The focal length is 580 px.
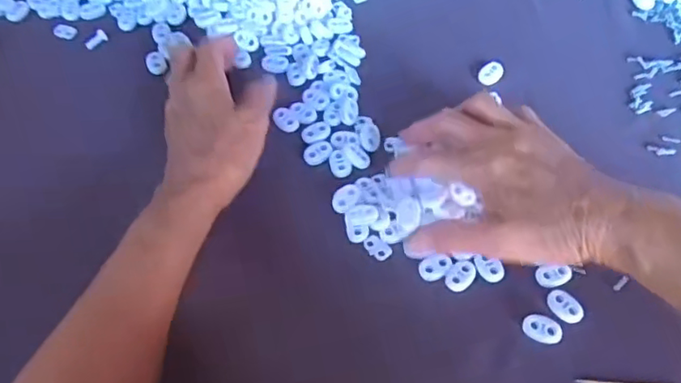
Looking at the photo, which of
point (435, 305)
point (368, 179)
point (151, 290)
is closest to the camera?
point (151, 290)

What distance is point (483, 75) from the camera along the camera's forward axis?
1.528ft

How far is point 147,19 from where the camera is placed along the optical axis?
1.685 feet

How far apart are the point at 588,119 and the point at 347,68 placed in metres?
0.189

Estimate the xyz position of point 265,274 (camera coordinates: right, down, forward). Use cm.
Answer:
(-5.2, 5.7, 39.8)

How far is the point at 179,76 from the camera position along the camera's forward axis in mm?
424

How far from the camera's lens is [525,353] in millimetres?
349

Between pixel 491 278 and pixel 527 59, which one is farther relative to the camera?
pixel 527 59

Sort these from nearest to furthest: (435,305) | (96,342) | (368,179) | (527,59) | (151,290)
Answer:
(96,342)
(151,290)
(435,305)
(368,179)
(527,59)

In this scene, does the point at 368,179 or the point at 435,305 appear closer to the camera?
the point at 435,305

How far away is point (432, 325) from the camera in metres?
0.364

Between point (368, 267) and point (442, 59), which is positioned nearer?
point (368, 267)

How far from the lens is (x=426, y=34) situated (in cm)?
49.9

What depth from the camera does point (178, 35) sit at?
499 mm

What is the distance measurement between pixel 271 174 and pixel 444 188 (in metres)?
0.127

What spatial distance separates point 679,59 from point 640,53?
2.9 centimetres

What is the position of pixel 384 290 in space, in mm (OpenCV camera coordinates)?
(29, 65, 380)

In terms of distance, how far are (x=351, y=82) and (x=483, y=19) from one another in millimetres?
136

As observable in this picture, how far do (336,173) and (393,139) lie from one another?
51 mm

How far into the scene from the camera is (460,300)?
367 millimetres

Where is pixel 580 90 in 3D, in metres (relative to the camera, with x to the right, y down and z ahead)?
(0.187, -0.078, 0.453)

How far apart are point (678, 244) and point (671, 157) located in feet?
0.487

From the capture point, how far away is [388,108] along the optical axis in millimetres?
453
